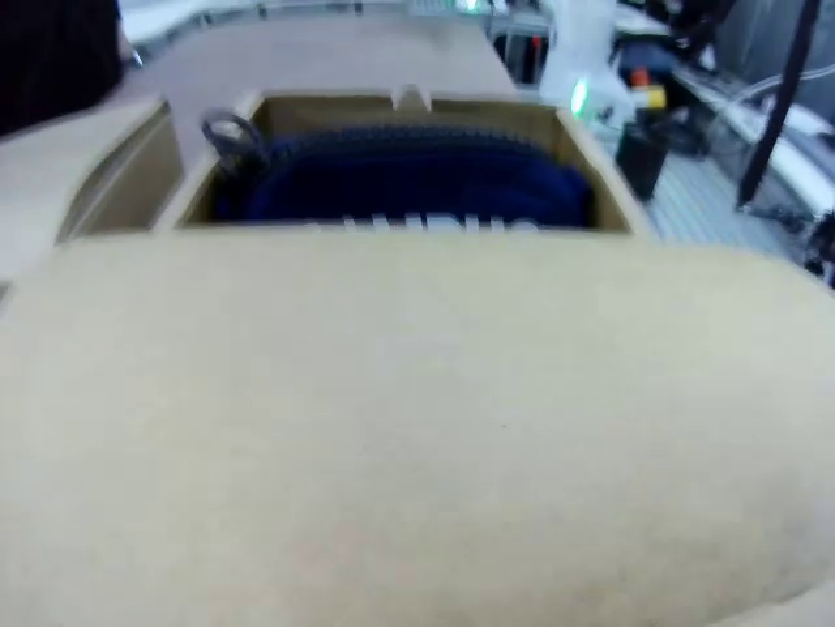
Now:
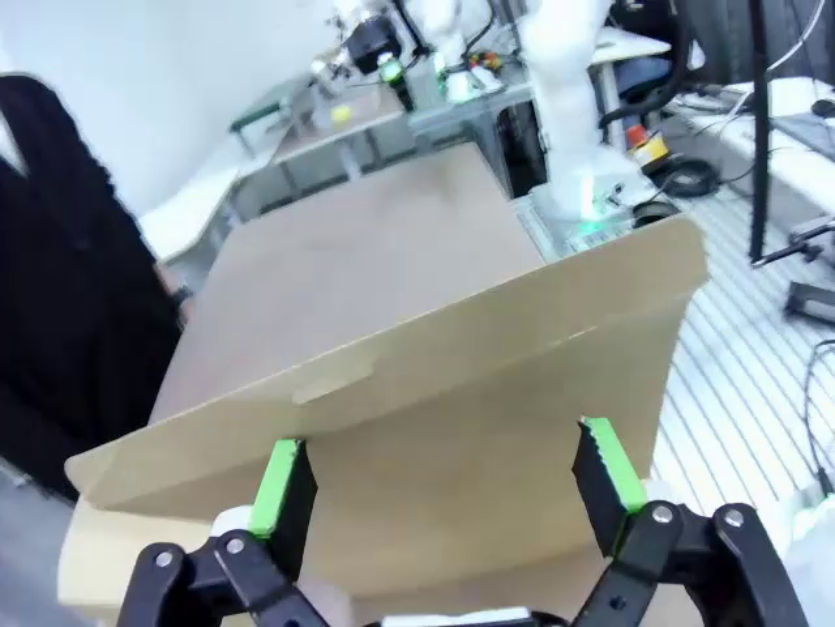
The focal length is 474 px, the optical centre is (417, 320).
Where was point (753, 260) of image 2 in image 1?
[739, 204]
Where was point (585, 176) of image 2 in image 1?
[581, 81]
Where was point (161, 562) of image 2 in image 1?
on the gripper
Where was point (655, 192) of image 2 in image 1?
[644, 134]
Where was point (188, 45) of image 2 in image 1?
out of view
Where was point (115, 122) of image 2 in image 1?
out of view
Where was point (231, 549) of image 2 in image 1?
on the gripper
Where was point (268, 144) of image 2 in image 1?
out of view
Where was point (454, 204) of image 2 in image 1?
[444, 51]
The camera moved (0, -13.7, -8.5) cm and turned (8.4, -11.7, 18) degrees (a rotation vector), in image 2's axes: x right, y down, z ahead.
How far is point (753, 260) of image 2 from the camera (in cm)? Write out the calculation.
Match in image 1: (739, 204)
Lens distortion: too large to triangulate
Depth by eye ≈ 51.3 cm
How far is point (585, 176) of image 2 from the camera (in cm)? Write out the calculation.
Match in image 1: (581, 81)
Lens distortion: too large to triangulate
Depth by eye ≈ 81.7 cm
